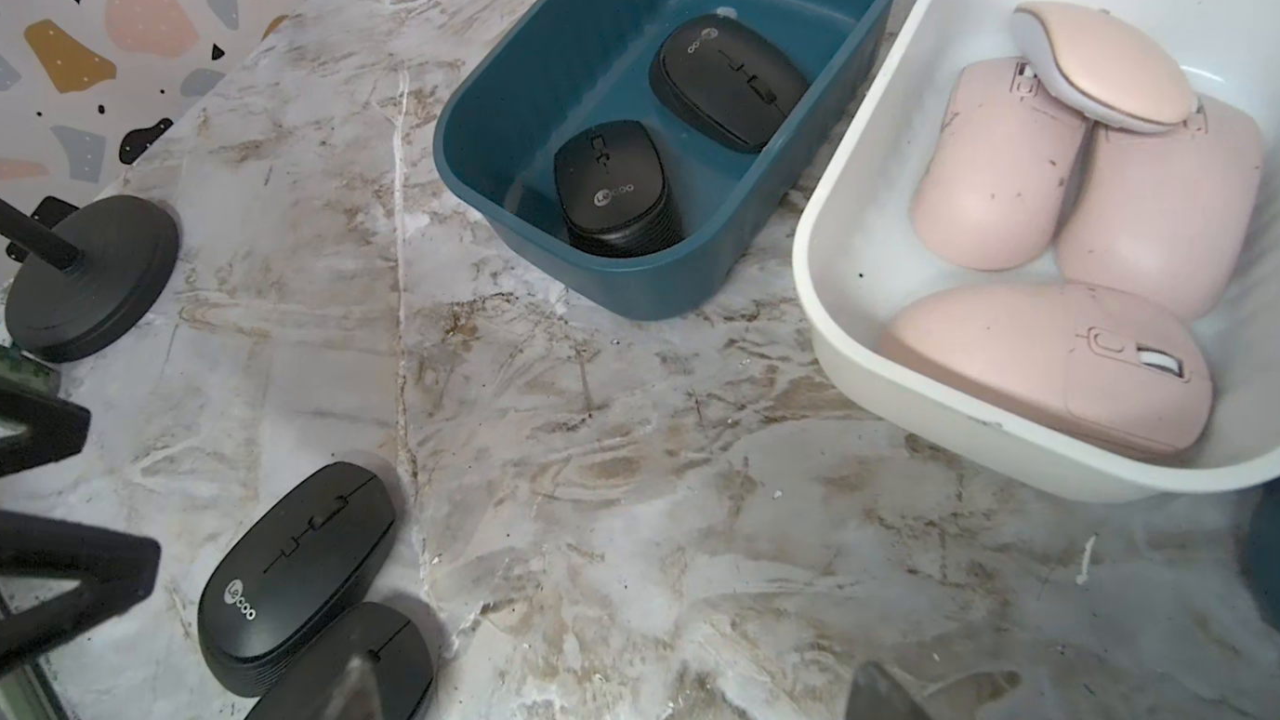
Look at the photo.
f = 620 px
Treating the image as a 2D array with row 0 at the bottom, is the black mouse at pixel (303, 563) in a higher-numbered row than the pink mice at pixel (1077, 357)? Format: JSON Answer: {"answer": "no"}
To nest the pink mice onto the black mouse, which horizontal direction must the pink mice move as the camera sees it: right or left? Format: JSON Answer: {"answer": "left"}
A scanner reads this picture one horizontal line at a time, beginning with the top line. Which of the pink mice or the black mouse does it reach first? Format: JSON Answer: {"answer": "the pink mice"}
If something is placed just right of the black mouse in the picture, is it on the side of the black mouse that faces the pink mice? Format: JSON Answer: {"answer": "yes"}
